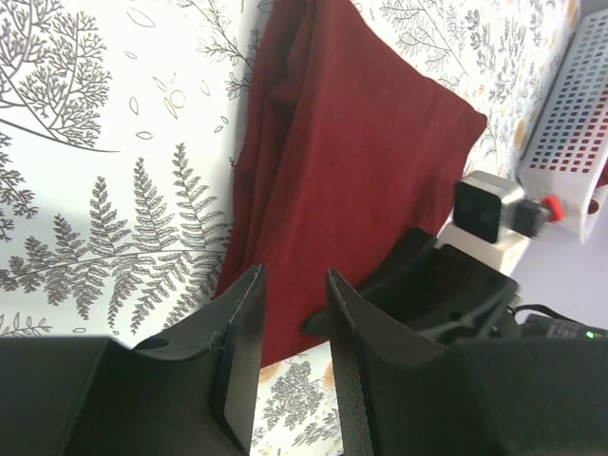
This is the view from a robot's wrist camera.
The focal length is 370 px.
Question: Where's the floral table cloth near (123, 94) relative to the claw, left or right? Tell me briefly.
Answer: My answer: left.

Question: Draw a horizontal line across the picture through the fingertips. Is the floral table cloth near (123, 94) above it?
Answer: Yes.

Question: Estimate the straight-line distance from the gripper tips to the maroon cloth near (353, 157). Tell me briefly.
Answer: roughly 10.5 cm

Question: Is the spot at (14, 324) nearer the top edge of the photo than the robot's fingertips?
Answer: No.

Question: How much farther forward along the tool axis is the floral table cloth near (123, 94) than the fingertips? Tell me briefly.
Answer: Around 5.0 cm forward.

